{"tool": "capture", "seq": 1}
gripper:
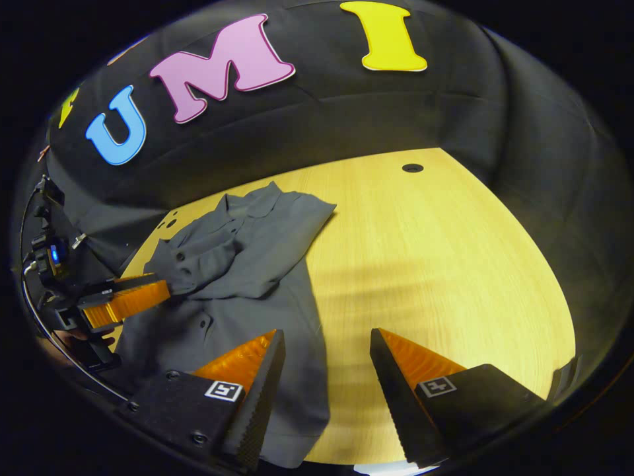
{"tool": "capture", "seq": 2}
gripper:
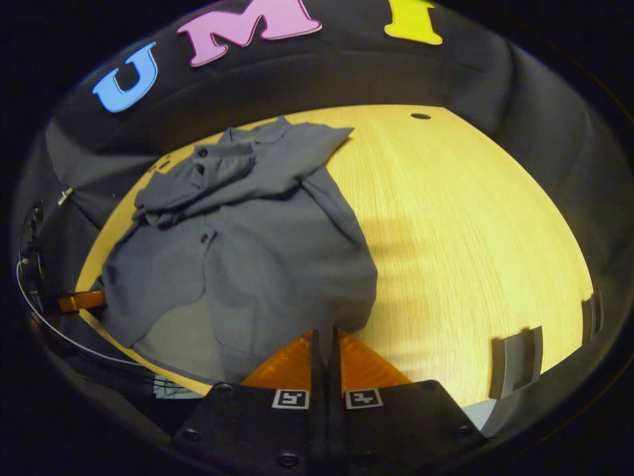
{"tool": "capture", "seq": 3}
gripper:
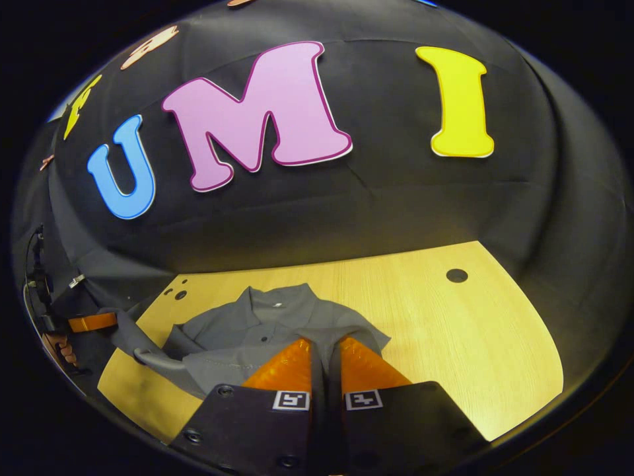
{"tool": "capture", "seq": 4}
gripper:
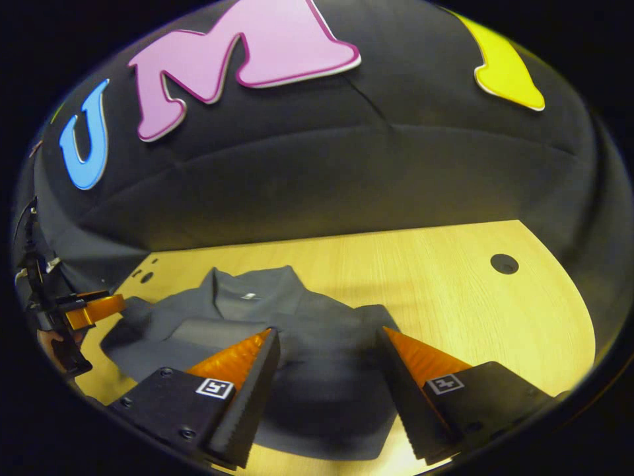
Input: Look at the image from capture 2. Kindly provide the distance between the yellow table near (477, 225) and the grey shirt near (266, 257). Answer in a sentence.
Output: That's roughly 242 millimeters.
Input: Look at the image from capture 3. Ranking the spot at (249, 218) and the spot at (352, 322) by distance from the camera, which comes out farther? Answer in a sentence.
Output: The spot at (249, 218) is farther.
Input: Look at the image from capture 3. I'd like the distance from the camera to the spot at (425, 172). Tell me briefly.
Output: About 377 millimeters.
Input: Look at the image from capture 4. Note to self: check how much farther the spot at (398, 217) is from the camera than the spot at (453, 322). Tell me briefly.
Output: Just about 160 millimeters.
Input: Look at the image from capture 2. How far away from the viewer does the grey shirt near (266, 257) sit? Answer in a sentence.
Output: The depth is 212 millimeters.
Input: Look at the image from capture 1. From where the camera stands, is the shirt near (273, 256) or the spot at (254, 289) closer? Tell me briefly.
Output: Going with the spot at (254, 289).
